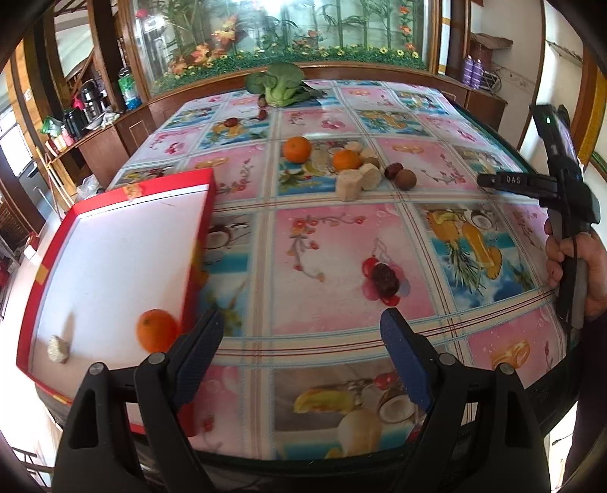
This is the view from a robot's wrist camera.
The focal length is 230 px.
The camera is separated from pixel (291, 235) by 21 centimeters.
Of the two, pixel (390, 79) and pixel (257, 292), the one nearest the camera is pixel (257, 292).
In camera coordinates, pixel (404, 133) has a depth of 33 centimeters.
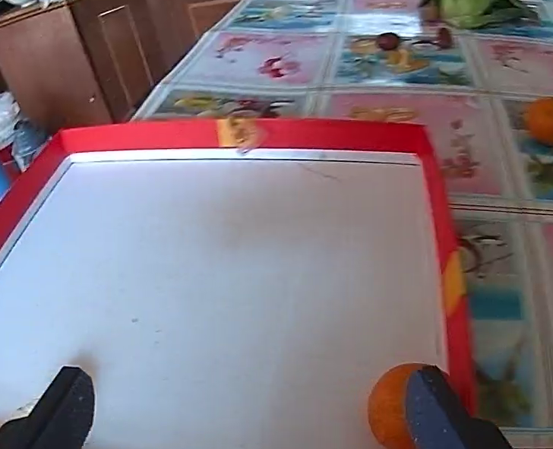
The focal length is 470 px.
The camera is separated from pixel (148, 65) by 152 centimeters.
Of the two, pixel (260, 45) and pixel (267, 235), the one nearest the camera is pixel (267, 235).
In camera coordinates, pixel (431, 1) has a depth of 49 centimeters.
